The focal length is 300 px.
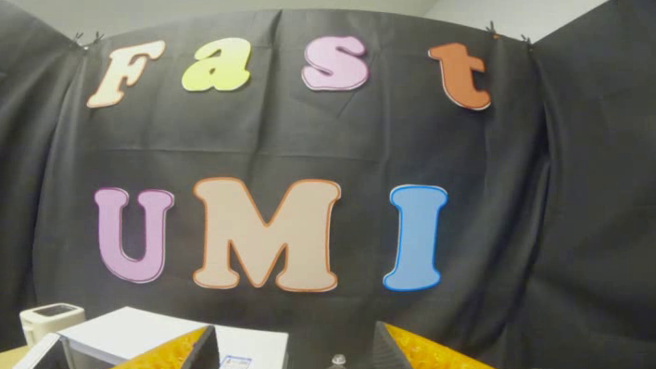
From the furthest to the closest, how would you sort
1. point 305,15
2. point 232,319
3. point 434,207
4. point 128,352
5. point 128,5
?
1. point 128,5
2. point 305,15
3. point 434,207
4. point 232,319
5. point 128,352

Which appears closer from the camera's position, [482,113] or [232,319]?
[232,319]

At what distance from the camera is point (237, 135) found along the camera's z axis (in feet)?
2.538

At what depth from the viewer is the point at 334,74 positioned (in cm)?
82.6

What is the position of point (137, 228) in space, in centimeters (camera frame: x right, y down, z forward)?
(-52.9, 13.4, 69.9)

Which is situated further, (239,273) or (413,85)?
(413,85)

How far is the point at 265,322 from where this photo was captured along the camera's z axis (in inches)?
26.57

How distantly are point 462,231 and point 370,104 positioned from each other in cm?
47.4

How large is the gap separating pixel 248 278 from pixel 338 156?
42.6cm

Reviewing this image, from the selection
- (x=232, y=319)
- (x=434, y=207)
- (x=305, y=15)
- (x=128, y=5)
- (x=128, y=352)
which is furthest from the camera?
(x=128, y=5)

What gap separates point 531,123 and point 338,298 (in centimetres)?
83.6

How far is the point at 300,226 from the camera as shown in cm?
72.8

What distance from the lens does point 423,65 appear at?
2.744 ft

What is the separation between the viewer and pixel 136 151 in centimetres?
74.4

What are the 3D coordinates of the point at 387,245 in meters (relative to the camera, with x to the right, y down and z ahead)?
(0.156, 0.174, 0.738)

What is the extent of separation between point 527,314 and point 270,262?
807 mm

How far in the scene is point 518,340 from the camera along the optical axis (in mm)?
676

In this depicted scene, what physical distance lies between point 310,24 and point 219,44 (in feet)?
1.031

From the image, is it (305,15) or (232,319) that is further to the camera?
(305,15)

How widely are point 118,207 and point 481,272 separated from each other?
3.478ft

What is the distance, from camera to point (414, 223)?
752 mm

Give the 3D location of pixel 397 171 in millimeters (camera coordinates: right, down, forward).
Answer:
(184, -39, 775)

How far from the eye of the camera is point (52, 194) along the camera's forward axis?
689 mm
